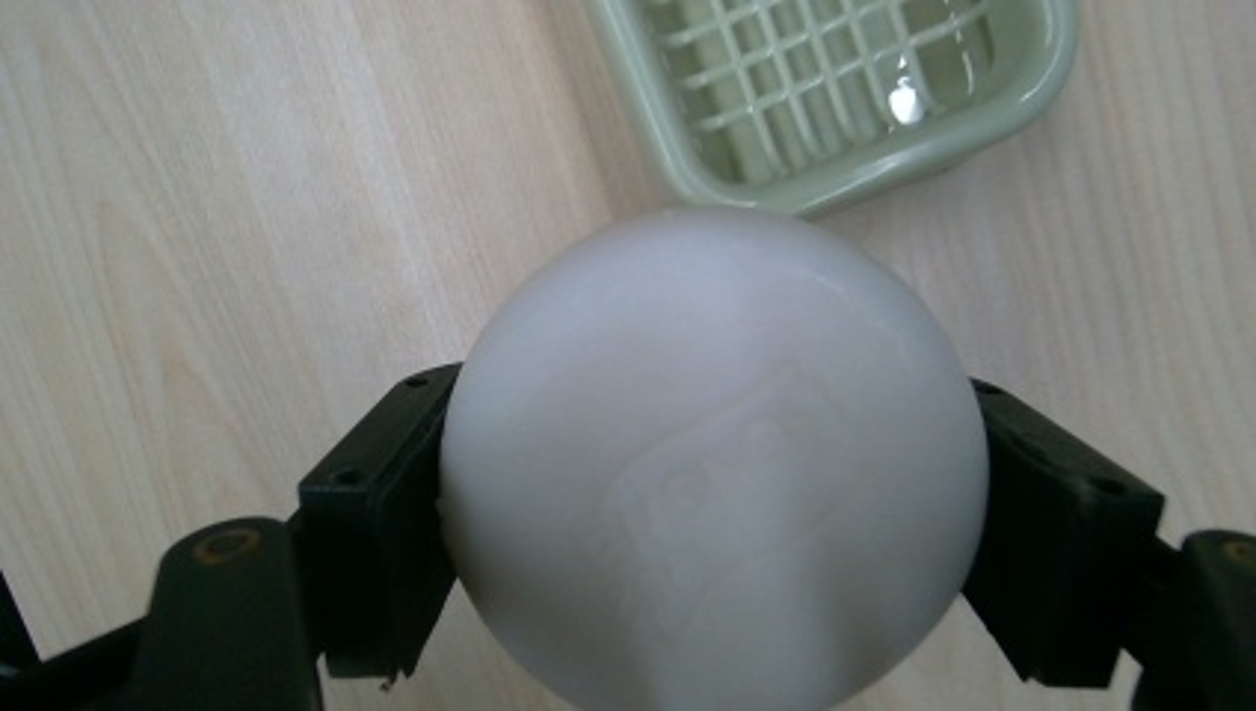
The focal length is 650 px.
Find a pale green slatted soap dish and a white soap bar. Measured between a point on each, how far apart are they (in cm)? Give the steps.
Pale green slatted soap dish: at (810, 99), depth: about 14.1 cm
White soap bar: at (712, 460), depth: about 6.5 cm
Offset in the image plane: about 7.4 cm
Depth offset = 14.1 - 6.5 = 7.6 cm
Straight-line distance = sqrt(offset in the image plane^2 + depth offset^2) = sqrt(7.4^2 + 7.6^2) = 10.6 cm
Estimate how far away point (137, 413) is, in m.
0.173
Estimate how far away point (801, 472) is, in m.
0.065
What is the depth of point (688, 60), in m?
0.146
